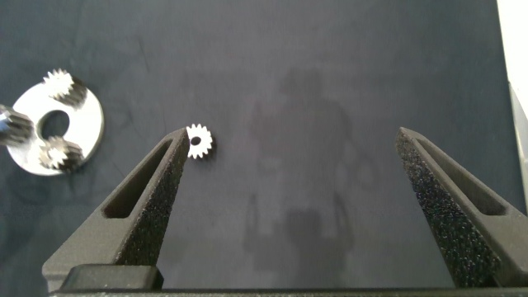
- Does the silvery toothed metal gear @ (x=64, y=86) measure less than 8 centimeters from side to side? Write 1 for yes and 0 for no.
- 1
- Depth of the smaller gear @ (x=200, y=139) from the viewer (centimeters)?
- 34.1 centimeters.
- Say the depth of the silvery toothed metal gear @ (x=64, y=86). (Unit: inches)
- 13.9 inches.
